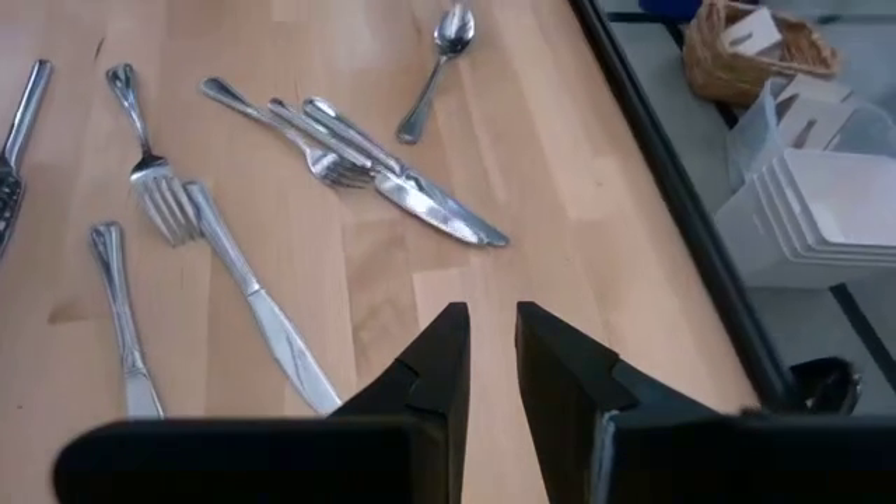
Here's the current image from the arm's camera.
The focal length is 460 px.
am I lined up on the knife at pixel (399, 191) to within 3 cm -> no
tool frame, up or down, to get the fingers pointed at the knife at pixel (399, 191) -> down
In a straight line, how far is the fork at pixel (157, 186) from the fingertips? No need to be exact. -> 31 cm
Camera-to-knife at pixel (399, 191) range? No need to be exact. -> 37 cm
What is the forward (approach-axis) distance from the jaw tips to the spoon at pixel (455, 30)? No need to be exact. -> 41 cm
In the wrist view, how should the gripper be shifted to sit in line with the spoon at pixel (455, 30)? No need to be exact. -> 0 cm to the left; 10 cm up
